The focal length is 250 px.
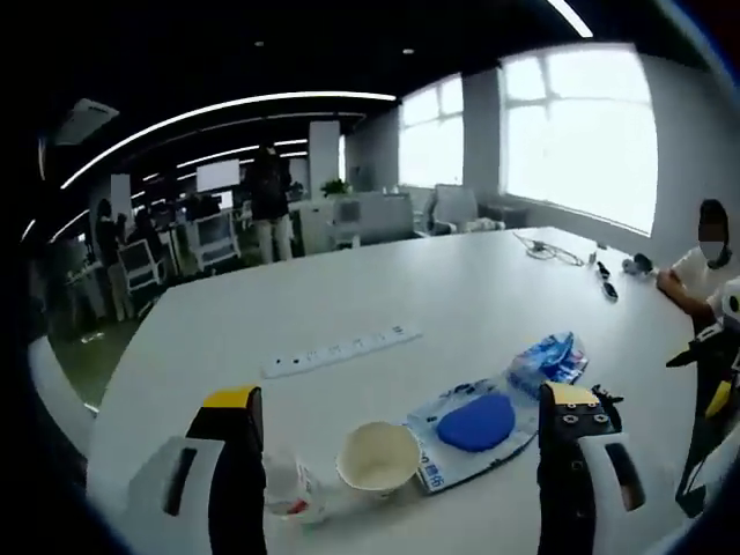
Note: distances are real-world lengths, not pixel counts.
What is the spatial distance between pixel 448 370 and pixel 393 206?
1.826 metres

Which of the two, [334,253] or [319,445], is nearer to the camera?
[319,445]

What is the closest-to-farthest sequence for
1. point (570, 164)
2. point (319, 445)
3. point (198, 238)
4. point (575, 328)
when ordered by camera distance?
point (319, 445), point (575, 328), point (570, 164), point (198, 238)

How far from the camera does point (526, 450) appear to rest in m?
0.215

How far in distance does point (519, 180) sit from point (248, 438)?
9.248ft

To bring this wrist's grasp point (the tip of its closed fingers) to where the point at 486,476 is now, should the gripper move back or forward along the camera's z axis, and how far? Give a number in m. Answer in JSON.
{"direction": "forward", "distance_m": 0.070}

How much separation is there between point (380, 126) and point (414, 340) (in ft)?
17.229

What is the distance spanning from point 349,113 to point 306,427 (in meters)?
5.781

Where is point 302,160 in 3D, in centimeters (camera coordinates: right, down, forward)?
(-214.3, -292.4, 492.1)

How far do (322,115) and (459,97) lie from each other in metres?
3.128

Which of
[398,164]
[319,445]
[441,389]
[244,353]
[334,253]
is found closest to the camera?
[319,445]

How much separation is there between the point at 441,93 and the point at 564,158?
7.310 feet

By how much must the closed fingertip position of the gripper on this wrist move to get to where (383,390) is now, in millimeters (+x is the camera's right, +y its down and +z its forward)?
(-13, 98, 202)

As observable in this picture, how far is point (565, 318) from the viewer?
471 millimetres

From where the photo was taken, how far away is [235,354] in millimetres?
378

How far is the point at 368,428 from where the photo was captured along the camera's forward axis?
0.192 m

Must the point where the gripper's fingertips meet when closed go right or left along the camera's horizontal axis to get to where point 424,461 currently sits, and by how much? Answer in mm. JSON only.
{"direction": "right", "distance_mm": 36}

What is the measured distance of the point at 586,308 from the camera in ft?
1.650

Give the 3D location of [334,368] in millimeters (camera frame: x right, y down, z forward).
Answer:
(-94, 132, 367)

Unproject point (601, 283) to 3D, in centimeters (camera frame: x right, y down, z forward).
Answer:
(73.2, -0.5, 63.5)

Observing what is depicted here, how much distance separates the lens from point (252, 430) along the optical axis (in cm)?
6.9

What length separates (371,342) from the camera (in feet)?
1.402

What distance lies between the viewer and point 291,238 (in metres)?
2.742

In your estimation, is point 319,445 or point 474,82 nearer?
point 319,445

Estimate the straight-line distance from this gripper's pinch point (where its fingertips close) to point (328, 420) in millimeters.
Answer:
212

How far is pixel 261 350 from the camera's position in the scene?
396 millimetres

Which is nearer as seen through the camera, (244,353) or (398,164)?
(244,353)
